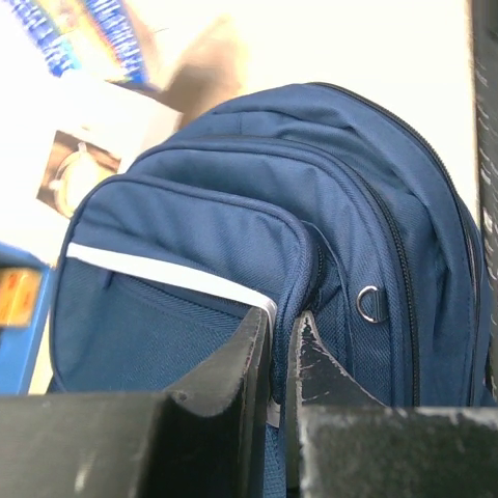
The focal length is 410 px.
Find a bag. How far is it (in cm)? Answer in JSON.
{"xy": [299, 194], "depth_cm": 17.9}
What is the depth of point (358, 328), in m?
0.15
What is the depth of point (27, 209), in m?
0.58
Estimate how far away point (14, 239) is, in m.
0.57
